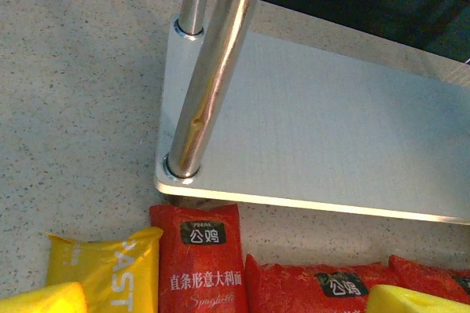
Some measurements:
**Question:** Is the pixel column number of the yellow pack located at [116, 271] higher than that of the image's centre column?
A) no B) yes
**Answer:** A

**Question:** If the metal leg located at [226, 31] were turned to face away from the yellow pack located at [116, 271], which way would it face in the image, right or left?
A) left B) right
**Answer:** B

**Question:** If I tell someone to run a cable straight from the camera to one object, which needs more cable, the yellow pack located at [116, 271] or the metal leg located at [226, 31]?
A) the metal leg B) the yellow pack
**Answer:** B

